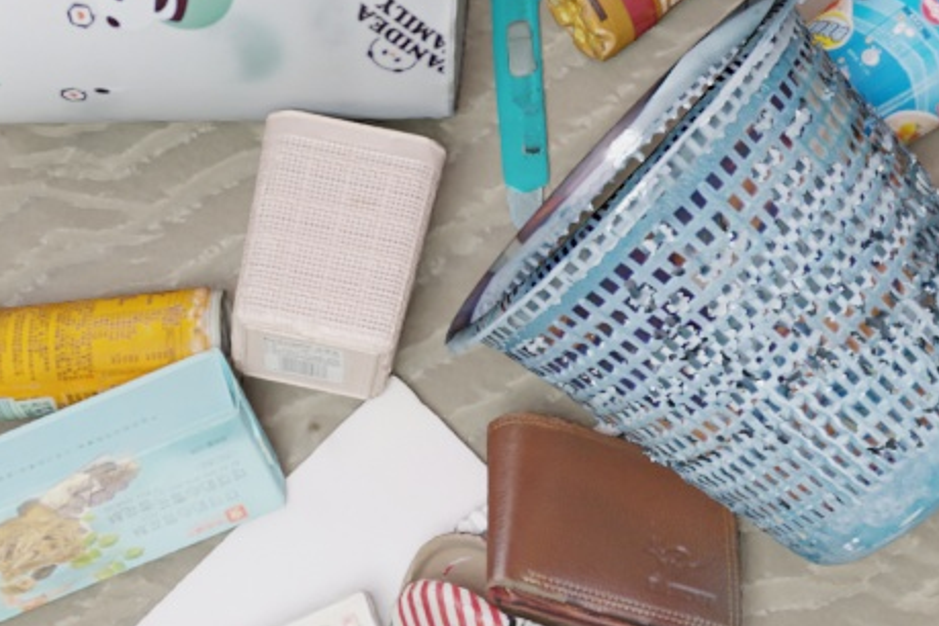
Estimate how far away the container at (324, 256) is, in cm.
92.0
